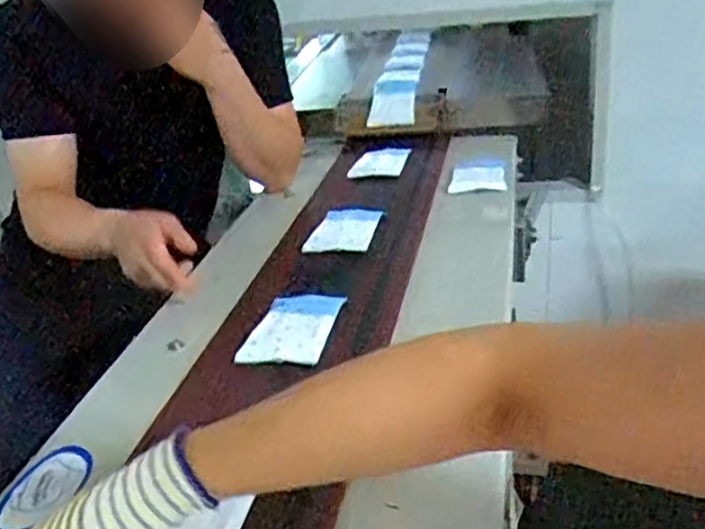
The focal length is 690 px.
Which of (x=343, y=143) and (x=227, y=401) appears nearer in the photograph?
(x=227, y=401)

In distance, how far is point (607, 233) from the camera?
1.288 meters

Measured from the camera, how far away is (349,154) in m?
1.343

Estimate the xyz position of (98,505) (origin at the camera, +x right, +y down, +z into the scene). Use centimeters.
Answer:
(-14.2, 13.4, 38.3)

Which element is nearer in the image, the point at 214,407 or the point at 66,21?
the point at 214,407

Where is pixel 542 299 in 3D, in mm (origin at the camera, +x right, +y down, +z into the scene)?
(400, 73, 1443)

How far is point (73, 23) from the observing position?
3.391 ft

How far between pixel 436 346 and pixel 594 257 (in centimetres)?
107.9

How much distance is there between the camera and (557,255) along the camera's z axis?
4.347 feet

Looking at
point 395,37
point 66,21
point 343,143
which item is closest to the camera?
point 66,21

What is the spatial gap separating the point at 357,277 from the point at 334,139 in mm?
425

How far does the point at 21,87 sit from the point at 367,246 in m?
0.639

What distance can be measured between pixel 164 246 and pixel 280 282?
0.197 m

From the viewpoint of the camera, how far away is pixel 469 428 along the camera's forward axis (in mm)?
385

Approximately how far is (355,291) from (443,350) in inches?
22.56

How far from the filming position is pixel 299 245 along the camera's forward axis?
918mm

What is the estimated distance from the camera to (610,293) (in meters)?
1.485

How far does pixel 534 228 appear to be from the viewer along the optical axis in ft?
4.154

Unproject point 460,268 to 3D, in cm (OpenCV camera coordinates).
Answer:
(21.1, 0.8, 133.7)

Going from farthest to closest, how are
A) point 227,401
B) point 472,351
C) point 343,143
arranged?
point 343,143, point 227,401, point 472,351

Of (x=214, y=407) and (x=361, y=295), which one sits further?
(x=361, y=295)

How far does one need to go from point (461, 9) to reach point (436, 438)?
0.961 metres

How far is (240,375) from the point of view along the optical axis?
70.2 centimetres
